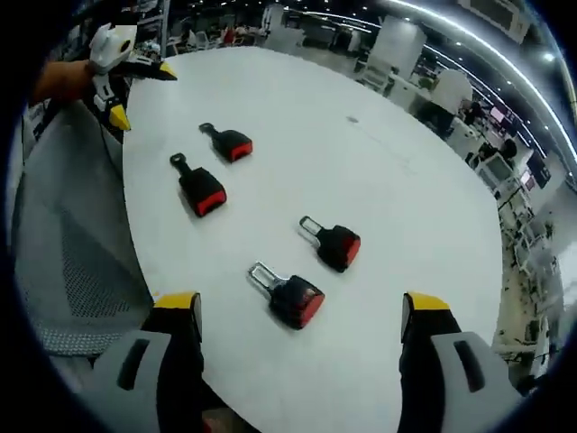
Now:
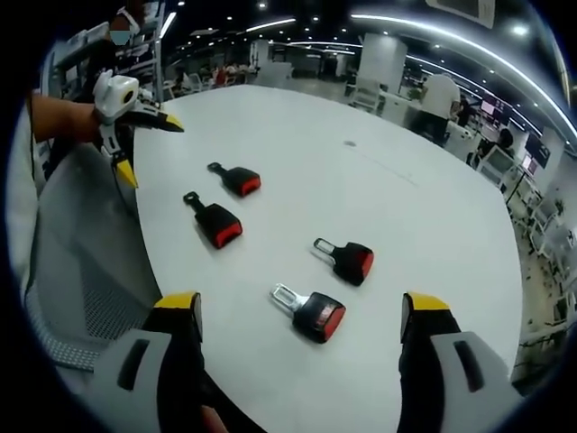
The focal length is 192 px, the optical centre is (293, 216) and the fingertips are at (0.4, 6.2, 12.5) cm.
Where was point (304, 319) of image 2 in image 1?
[281, 303]
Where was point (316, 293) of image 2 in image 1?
[296, 277]
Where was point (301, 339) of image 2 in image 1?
[277, 323]
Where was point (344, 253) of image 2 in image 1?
[331, 235]
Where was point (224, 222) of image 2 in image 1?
[208, 188]
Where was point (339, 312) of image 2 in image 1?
[318, 299]
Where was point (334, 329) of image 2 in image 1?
[311, 316]
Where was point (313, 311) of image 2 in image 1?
[292, 295]
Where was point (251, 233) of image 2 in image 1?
[235, 202]
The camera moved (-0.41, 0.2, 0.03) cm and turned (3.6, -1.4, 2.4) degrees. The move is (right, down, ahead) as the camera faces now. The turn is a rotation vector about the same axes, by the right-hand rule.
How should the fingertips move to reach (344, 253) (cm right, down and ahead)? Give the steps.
Match in image 1: (331, 235)
Lens distortion: small
Corrected for the turn = (331, 235) rotated by (-3.6, 1.4, -2.4) degrees = (337, 246)
Parallax in x = 337 - 344 = -7 px, too small to triangulate
Depth by eye ≈ 25.2 cm
Right of the camera ≈ 7.0 cm
Down from the camera ≈ 4.9 cm
From the fingertips = (right, down, depth) - fingertips = (7.0, 4.9, 25.2) - (0.4, 6.2, 12.5) = (6.6, -1.3, 12.7) cm
Between the fingers? no
